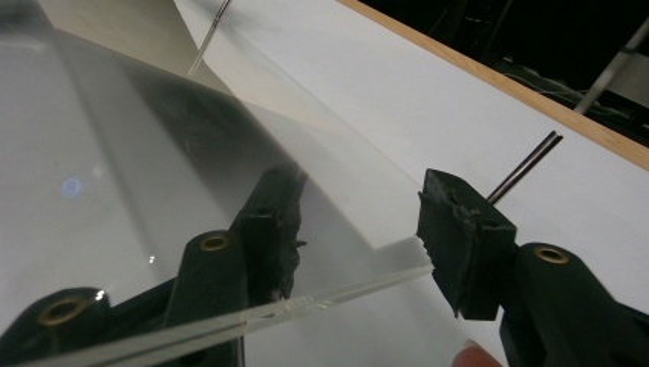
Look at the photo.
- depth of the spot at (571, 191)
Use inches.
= 9.1
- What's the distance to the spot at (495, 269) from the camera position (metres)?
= 0.075
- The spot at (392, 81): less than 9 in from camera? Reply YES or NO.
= NO
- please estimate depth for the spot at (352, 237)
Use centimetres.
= 18.1
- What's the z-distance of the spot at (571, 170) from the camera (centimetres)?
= 24.7
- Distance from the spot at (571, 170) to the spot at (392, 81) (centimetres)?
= 16.2
